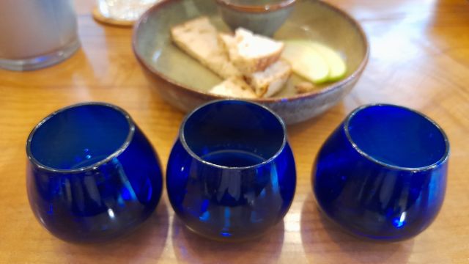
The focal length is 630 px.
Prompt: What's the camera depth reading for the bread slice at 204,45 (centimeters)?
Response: 50.1

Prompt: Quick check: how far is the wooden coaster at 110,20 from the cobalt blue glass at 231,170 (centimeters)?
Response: 26.7

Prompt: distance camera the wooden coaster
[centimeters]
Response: 54.6

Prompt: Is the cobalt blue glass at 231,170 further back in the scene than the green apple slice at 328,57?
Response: Nope

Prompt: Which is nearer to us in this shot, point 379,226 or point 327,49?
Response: point 379,226

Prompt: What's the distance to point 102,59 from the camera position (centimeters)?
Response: 50.5

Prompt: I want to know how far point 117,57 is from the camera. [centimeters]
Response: 50.9

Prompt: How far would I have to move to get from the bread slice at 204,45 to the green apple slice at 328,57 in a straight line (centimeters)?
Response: 10.0

